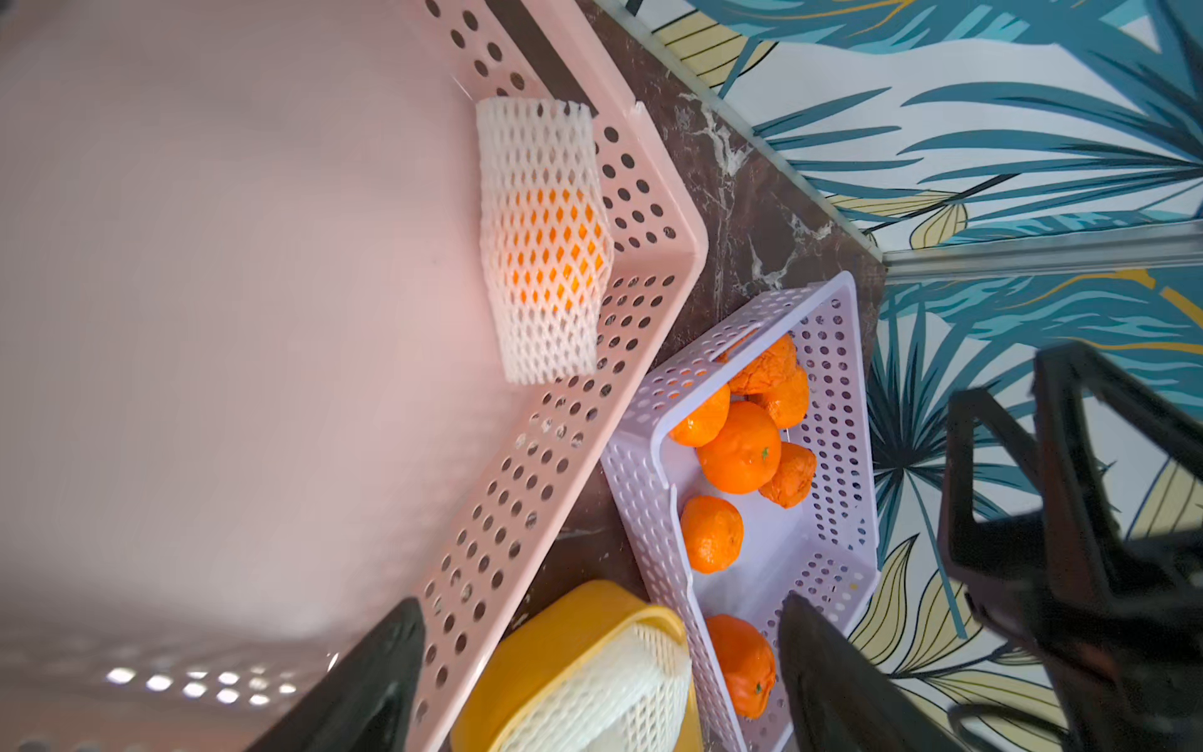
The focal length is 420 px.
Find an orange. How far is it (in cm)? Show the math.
Position in the image: (741, 458)
Edges: (715, 487), (769, 417)
Apparent size = sqrt((769 - 715)^2 + (487 - 417)^2) = 88 px
Physical size ≈ 7.1 cm
Depth = focal length * physical size / apparent size = 420 * 7.1 / 88 = 33.9 cm
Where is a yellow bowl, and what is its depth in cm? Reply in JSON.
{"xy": [561, 638], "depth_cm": 26.1}
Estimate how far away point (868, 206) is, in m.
0.515
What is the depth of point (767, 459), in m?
0.352
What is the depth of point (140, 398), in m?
0.171
